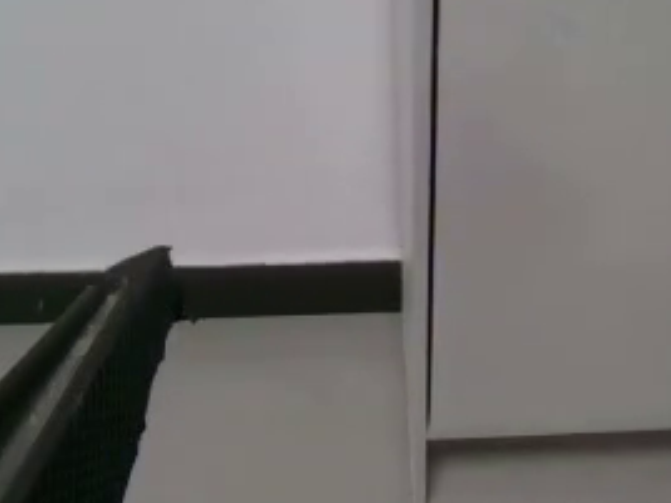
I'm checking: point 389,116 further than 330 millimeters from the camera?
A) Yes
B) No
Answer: A) Yes
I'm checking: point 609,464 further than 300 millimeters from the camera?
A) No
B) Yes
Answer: B) Yes
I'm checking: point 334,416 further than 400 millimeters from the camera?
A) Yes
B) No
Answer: A) Yes
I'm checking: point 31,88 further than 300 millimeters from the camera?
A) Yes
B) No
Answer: A) Yes
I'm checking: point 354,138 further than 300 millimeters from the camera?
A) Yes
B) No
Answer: A) Yes
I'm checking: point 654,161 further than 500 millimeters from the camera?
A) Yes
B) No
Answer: B) No
